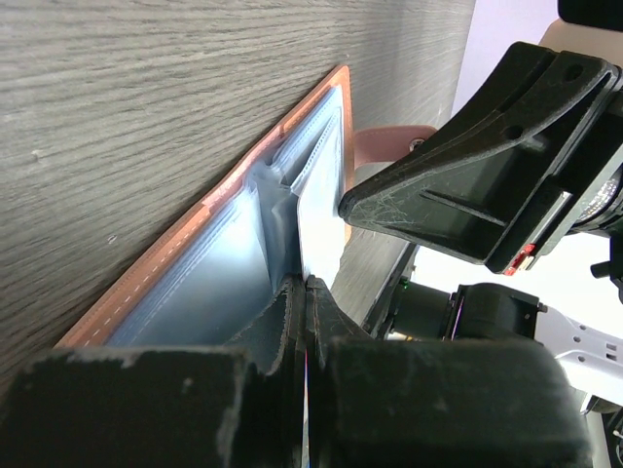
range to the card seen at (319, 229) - 6.2 inches
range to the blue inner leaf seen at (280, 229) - 5.1 inches
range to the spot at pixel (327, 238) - 6.7 inches
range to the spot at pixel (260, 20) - 4.2 inches
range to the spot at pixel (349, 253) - 10.1 inches
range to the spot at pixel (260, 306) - 5.3 inches
